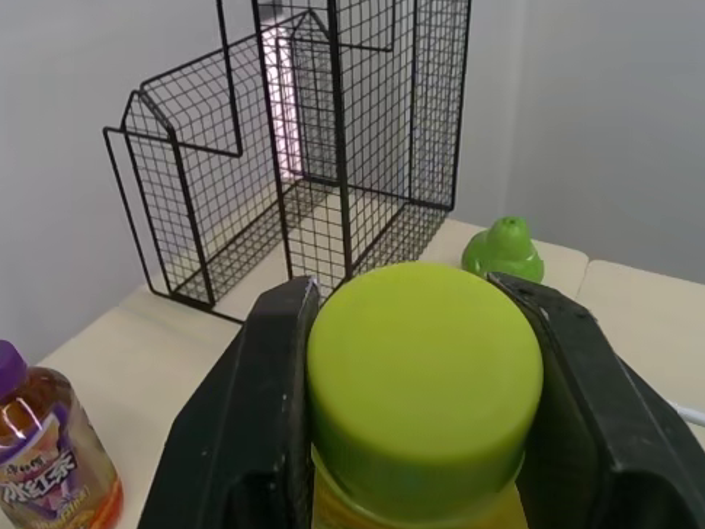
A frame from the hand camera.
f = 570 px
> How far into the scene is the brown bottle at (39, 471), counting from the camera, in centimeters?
32.2 cm
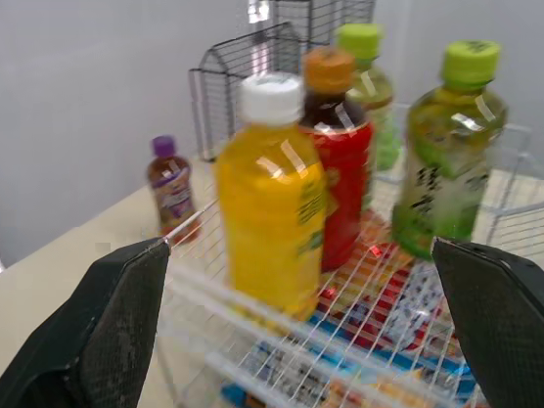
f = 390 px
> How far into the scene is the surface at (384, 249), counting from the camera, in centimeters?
34.9 cm
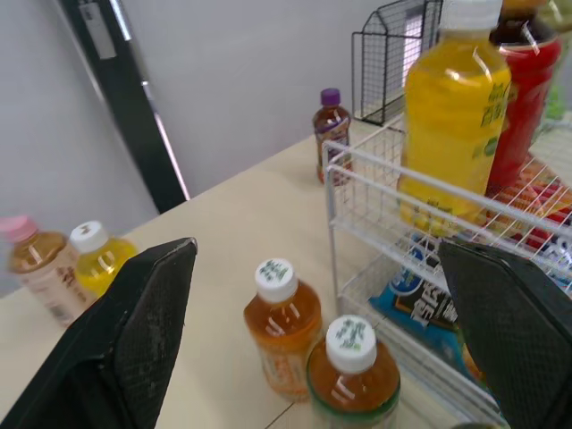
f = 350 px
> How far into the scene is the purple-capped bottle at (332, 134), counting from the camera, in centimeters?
54.0 cm
